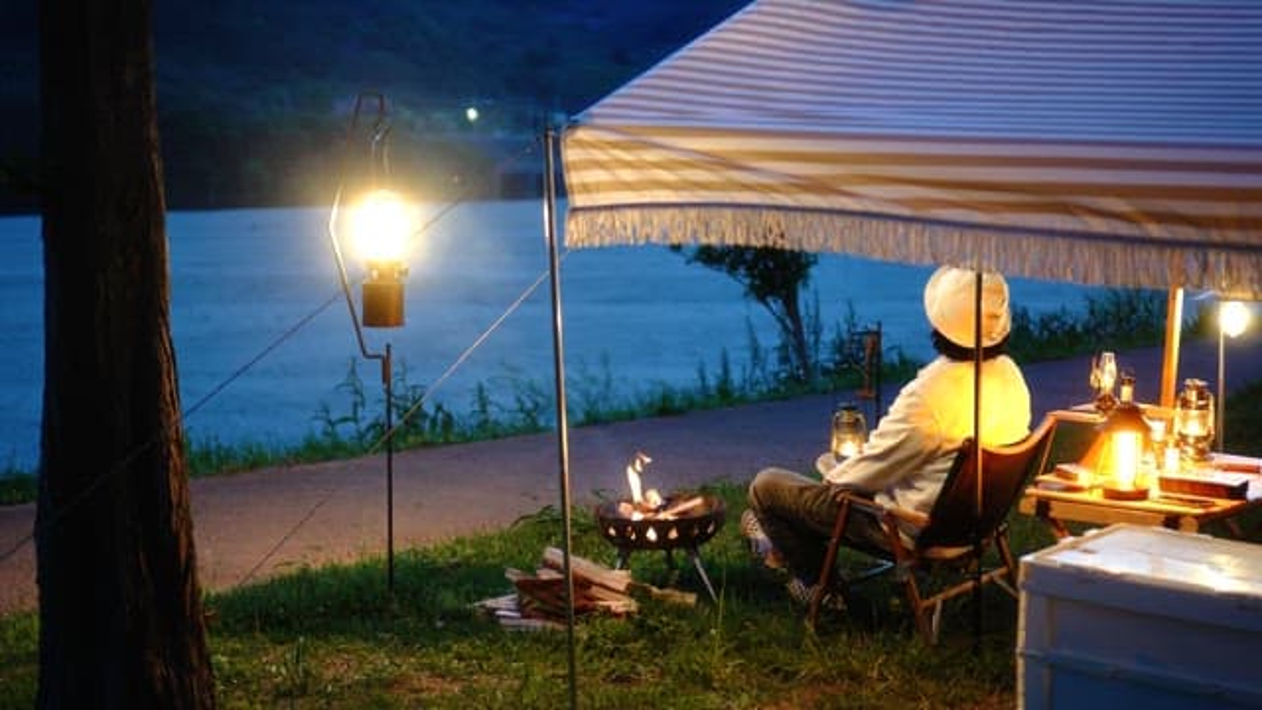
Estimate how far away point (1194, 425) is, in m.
6.307
